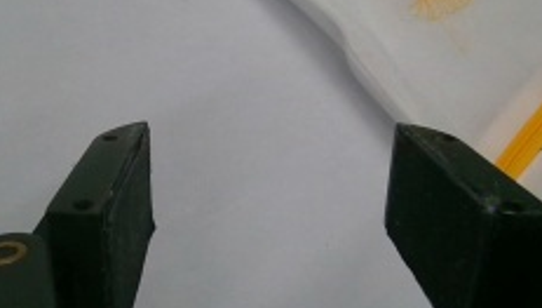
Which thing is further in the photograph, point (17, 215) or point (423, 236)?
point (17, 215)

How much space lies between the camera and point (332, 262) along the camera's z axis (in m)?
0.171

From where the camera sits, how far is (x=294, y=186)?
176 millimetres

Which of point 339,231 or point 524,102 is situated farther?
point 524,102

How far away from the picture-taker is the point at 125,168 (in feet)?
0.282

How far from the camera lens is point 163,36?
0.179 meters

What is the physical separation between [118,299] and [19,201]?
8.4cm

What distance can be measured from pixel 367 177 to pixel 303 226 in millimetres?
32

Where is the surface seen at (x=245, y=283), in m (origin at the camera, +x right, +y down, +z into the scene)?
(-0.008, 0.040, 0.158)

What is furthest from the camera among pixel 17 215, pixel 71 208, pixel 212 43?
pixel 212 43

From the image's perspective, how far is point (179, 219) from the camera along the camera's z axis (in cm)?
15.8

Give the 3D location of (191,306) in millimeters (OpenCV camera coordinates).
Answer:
(-24, 46, 150)

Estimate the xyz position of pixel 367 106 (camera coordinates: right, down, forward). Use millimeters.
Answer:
(36, -18, 199)

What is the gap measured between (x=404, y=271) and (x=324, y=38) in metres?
0.092

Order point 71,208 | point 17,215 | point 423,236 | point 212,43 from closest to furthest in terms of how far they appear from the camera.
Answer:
point 71,208 → point 423,236 → point 17,215 → point 212,43

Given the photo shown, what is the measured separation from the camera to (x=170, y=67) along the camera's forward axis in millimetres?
176

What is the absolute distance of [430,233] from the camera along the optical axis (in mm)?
90

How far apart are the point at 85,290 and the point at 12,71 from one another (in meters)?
0.111

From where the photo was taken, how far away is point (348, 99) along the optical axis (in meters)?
0.197

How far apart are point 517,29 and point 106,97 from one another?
190mm

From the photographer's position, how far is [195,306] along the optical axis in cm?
15.1

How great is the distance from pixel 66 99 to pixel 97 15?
0.035 metres

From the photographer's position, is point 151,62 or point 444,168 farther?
point 151,62
